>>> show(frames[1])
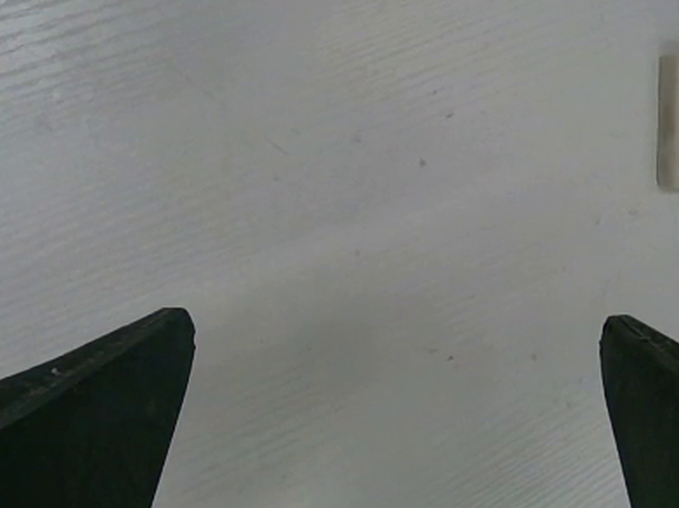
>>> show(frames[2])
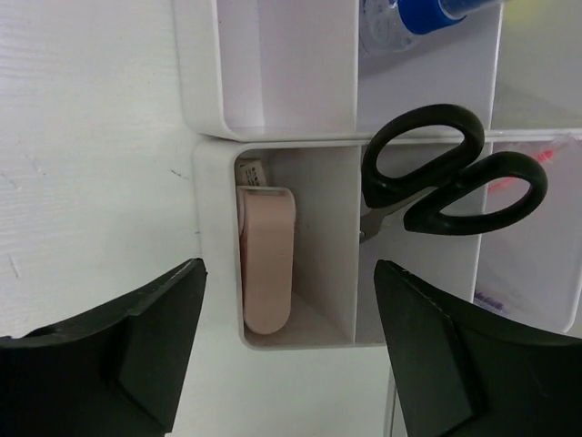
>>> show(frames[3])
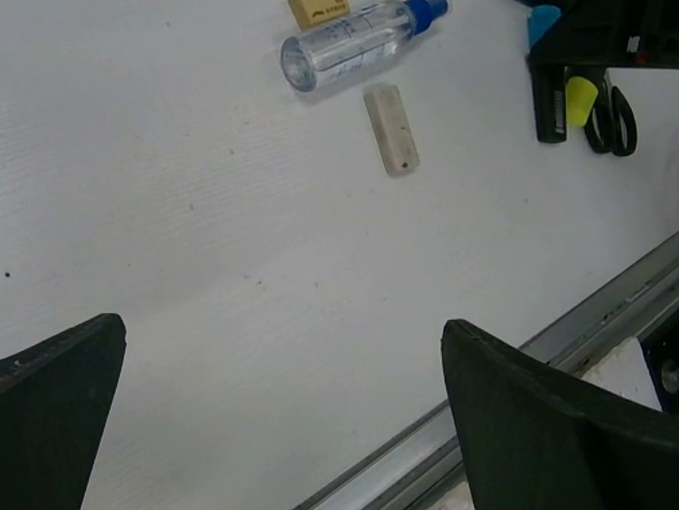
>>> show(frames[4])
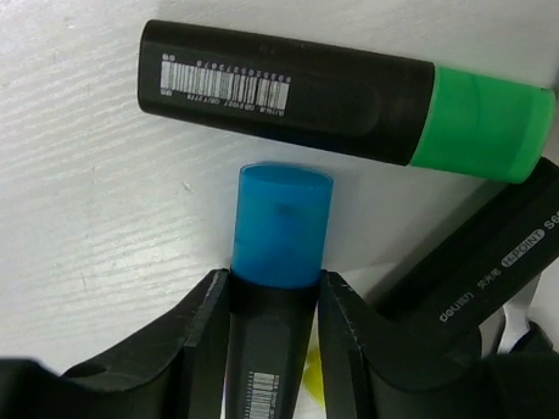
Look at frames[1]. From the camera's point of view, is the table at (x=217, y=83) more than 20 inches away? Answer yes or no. no
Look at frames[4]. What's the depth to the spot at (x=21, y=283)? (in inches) Roughly 6.2 inches.
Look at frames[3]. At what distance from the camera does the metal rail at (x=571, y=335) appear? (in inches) Estimated at 16.7 inches.
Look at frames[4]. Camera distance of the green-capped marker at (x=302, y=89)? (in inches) About 4.6 inches from the camera.
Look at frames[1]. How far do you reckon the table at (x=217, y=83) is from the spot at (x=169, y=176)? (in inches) Just about 1.3 inches.
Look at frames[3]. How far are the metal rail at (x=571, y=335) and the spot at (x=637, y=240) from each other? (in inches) About 4.8 inches apart.
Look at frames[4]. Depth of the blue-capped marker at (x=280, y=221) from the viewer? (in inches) Its depth is about 5.1 inches.
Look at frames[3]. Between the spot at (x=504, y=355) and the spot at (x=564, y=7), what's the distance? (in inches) Somewhere around 16.5 inches.
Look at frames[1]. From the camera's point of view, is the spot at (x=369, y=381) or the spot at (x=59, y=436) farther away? The spot at (x=369, y=381) is the more distant one.
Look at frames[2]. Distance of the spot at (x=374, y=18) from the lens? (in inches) It's 6.0 inches away.
